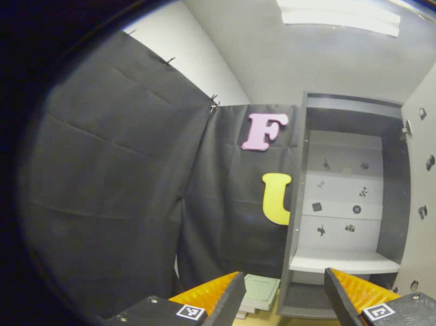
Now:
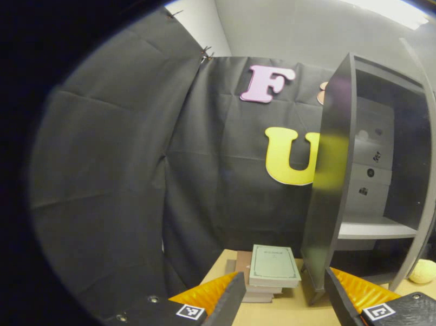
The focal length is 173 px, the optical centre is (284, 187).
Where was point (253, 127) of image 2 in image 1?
[253, 174]
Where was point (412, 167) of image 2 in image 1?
[396, 198]
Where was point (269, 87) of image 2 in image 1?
[266, 134]
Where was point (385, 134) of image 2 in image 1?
[373, 168]
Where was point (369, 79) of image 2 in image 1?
[333, 116]
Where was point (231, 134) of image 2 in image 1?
[235, 180]
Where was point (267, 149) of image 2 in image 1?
[264, 193]
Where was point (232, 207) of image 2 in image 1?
[235, 243]
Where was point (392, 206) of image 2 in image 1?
[383, 241]
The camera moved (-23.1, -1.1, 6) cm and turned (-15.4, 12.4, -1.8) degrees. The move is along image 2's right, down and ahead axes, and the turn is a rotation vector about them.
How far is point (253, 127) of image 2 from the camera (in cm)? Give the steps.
Same point in image 1: (253, 174)
Lens distortion: too large to triangulate
Depth by eye ≈ 84.7 cm
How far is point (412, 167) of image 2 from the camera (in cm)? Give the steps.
Same point in image 1: (396, 198)
Lens distortion: too large to triangulate
Depth by eye ≈ 57.1 cm
